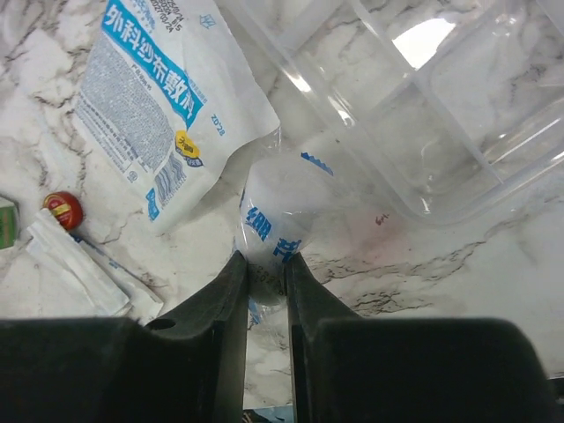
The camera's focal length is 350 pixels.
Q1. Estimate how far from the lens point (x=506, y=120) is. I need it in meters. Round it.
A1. 0.14 m

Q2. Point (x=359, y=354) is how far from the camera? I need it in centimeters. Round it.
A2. 3 cm

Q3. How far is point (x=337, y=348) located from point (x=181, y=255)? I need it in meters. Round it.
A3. 0.20 m

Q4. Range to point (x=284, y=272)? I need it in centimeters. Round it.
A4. 13 cm

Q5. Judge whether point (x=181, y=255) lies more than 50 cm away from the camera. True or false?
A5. false

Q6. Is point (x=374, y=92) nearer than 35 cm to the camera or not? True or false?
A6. true

